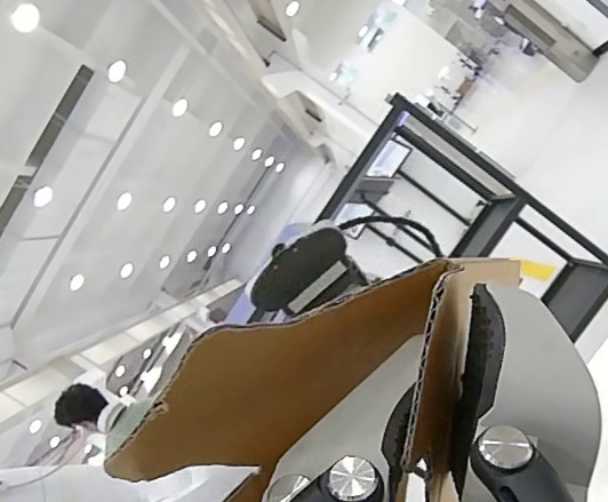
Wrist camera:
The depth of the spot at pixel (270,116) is 21.8ft.
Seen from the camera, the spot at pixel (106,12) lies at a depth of 15.6ft.
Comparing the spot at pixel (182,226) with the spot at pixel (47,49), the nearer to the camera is the spot at pixel (47,49).
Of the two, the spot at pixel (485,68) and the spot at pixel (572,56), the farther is the spot at pixel (485,68).
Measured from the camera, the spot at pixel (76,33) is 15.1ft away.
